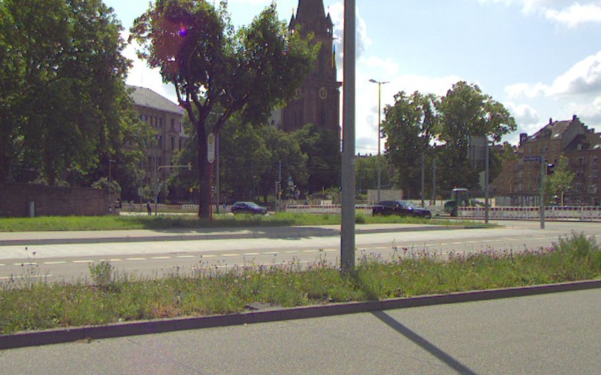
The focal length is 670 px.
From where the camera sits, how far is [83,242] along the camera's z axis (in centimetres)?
1848

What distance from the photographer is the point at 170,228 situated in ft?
72.2

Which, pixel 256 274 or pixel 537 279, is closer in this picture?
pixel 256 274

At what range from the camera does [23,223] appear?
21440mm

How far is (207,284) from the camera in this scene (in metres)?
8.41

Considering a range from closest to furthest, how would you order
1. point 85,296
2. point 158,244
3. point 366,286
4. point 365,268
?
point 85,296, point 366,286, point 365,268, point 158,244

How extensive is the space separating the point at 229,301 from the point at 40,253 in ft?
31.8

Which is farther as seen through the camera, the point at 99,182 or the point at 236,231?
the point at 99,182

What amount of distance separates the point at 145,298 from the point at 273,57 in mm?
24956

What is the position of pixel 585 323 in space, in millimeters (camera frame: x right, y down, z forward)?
(3119, 1467, 8192)

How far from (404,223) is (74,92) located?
2420 centimetres

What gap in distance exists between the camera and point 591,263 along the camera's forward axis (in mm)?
13149

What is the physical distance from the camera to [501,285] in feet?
34.1

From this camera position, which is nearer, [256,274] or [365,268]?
[256,274]

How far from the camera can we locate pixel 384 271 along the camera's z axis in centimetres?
944

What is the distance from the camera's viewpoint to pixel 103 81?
42389 millimetres

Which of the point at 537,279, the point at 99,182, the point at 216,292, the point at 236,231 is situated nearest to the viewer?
the point at 216,292

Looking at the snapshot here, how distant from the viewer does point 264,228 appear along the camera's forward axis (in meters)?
24.3

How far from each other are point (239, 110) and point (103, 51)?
577 inches

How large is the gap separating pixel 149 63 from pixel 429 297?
83.6 feet

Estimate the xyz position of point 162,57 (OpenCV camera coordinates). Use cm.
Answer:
(-660, -602, 3124)

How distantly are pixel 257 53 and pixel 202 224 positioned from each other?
31.1ft

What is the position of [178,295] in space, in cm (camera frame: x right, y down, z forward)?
(-141, 120, 754)
